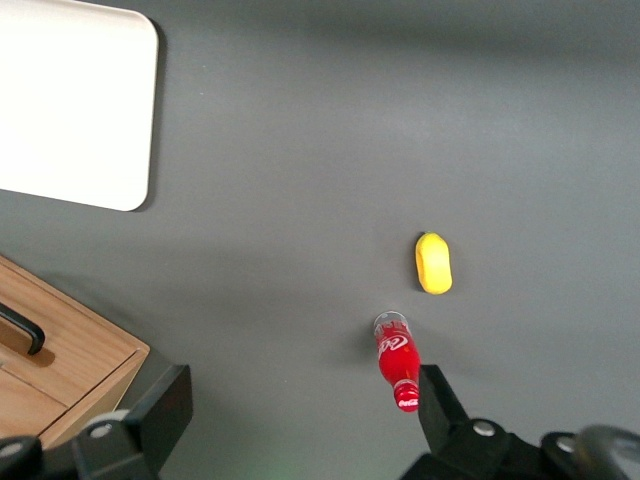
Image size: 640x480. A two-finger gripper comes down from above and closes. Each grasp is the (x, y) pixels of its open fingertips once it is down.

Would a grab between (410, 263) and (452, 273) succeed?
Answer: Yes

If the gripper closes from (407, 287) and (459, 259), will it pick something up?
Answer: Yes

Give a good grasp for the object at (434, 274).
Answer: [[409, 264], [451, 258]]

